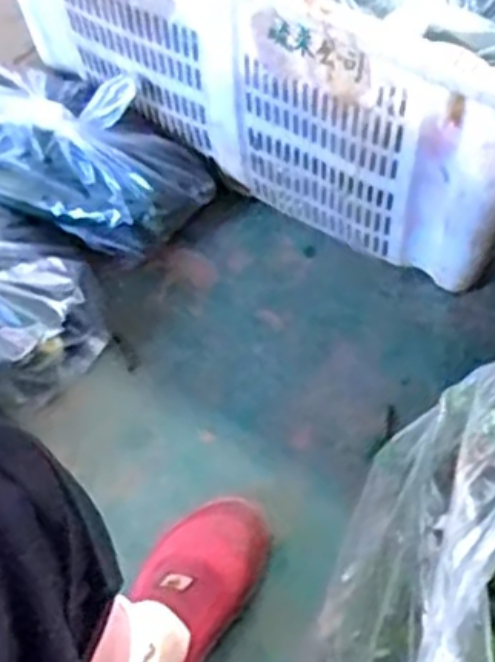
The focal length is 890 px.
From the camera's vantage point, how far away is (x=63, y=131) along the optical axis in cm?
96.2

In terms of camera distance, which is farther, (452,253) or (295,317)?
(295,317)

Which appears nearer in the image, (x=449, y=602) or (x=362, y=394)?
(x=449, y=602)

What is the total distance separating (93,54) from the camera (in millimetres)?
966

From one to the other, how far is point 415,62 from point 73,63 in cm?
47.9

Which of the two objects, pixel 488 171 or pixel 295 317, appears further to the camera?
pixel 295 317

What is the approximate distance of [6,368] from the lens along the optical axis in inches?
32.75

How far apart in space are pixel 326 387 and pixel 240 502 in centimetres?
15.6

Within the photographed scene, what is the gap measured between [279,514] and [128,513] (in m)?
0.137

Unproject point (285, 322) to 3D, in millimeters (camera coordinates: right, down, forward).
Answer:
(41, -10, 966)

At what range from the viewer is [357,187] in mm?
895

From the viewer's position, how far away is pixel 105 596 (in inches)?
21.67

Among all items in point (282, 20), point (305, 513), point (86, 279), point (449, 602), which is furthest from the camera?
point (86, 279)

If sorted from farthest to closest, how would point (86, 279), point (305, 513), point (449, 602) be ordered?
point (86, 279) > point (305, 513) > point (449, 602)

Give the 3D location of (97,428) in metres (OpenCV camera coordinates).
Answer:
(-0.145, 0.093, 0.901)

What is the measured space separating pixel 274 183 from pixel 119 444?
323 millimetres

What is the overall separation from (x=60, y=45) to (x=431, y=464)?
0.675 metres

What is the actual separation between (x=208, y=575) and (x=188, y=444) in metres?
0.145

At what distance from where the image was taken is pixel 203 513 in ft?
2.688

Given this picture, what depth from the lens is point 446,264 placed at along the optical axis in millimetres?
895

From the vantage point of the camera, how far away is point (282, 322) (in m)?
0.966

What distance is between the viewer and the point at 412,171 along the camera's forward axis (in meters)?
0.815

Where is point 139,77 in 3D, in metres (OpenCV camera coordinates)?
(-0.117, -0.271, 0.941)
